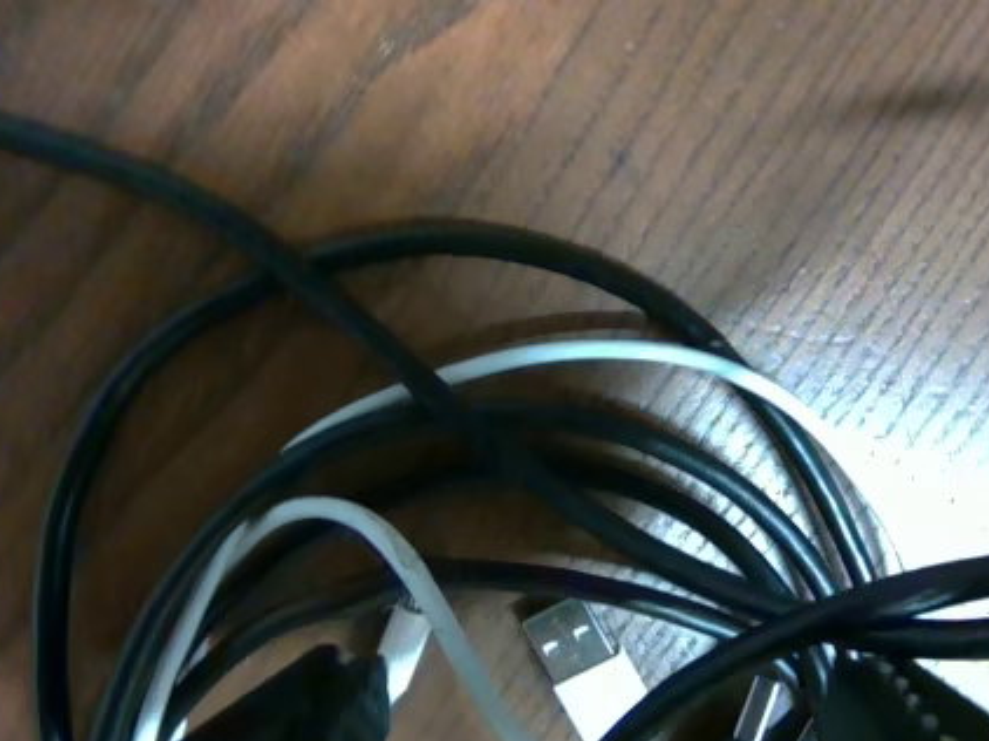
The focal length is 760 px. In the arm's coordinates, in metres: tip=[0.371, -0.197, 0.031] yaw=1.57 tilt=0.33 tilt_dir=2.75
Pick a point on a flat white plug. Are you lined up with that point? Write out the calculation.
Flat white plug: at (565, 646)
Spot straight below the gripper: (577, 601)
Gap right in the picture: about -0.001 m
Gap up in the picture: about -0.011 m
Picture right, in the arm's axes = (cos(yaw), sin(yaw)) = (cos(1.57), sin(1.57)) = (0.001, 1.000)
Picture up, in the arm's axes = (-sin(yaw), cos(yaw)) = (-1.000, 0.001)
Move = gap right * picture right + gap up * picture up = -0.001 * (0.001, 1.000) + (-0.011) * (-1.000, 0.001) = (0.011, -0.001) m
Goal = tip + move = (0.371, -0.197) + (0.011, -0.001) = (0.382, -0.198) m
Distance to move = sqrt(0.011^2 + (-0.001)^2) = 0.011 m
Lined up (within 0.02 m)? 0.011 < 0.02, so yes
